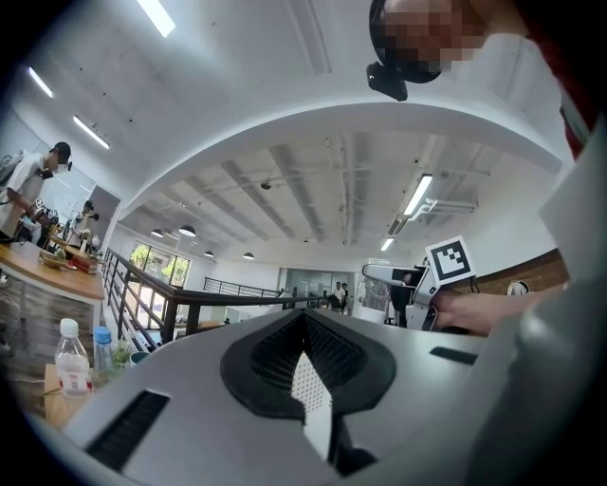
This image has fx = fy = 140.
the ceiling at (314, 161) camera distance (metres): 2.7
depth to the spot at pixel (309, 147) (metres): 2.4
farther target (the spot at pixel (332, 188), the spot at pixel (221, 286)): spot at pixel (221, 286)
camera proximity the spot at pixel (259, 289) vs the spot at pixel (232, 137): spot at pixel (232, 137)
